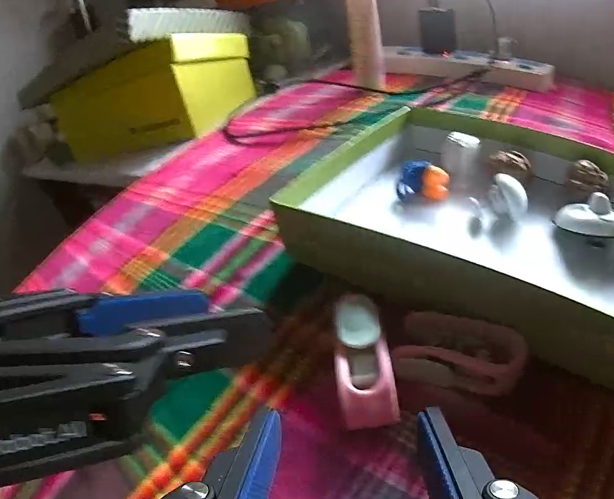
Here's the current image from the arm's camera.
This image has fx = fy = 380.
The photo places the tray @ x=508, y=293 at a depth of 11.7 centimeters.
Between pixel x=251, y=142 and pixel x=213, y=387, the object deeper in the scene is pixel x=251, y=142.
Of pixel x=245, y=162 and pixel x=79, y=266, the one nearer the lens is pixel x=79, y=266.
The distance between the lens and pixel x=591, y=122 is 29.0 centimeters.
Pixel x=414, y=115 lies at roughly 25.5 centimeters from the camera.
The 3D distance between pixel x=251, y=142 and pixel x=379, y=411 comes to 30.3 centimeters.
